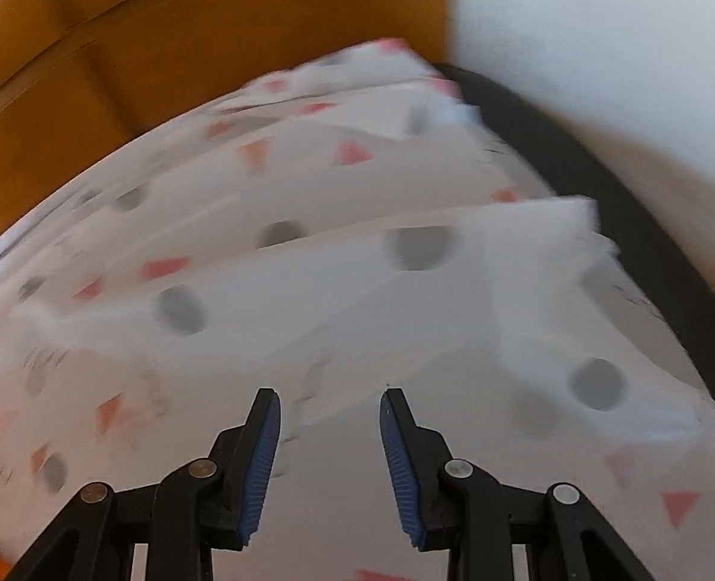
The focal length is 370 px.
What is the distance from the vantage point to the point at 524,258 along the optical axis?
0.16m

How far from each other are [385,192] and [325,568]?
0.762 feet

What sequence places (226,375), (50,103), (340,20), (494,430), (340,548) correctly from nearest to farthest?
(340,548)
(494,430)
(226,375)
(50,103)
(340,20)

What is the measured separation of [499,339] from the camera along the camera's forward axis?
0.563 feet

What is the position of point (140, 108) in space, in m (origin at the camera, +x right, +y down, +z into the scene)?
(-0.213, -0.186, 0.289)

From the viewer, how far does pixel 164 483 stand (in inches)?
2.51

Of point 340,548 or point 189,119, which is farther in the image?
point 189,119

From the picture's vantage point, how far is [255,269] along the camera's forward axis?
7.10 inches

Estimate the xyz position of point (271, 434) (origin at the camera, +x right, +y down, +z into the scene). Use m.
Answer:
(-0.024, 0.040, 0.095)

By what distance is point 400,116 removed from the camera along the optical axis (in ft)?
0.84

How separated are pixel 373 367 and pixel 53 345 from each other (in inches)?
10.07

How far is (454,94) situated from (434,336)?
0.22 metres

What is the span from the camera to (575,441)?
155 mm

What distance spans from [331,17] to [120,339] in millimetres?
356

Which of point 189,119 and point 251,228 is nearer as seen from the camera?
point 251,228

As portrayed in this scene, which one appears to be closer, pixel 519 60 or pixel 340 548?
pixel 340 548

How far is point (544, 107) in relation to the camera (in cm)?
32.1

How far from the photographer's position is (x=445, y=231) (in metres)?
0.16

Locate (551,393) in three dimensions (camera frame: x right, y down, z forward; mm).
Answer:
(99, 51, 162)

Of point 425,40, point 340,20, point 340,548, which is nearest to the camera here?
point 340,548

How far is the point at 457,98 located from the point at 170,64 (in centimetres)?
26.8

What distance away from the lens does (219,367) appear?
0.642 ft

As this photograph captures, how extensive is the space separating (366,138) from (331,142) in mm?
26
